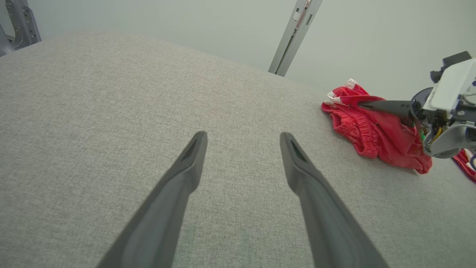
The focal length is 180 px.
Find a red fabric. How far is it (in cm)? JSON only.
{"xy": [382, 139], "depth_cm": 26.8}
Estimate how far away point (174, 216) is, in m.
0.065
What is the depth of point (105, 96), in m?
0.225
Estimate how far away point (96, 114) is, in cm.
20.2
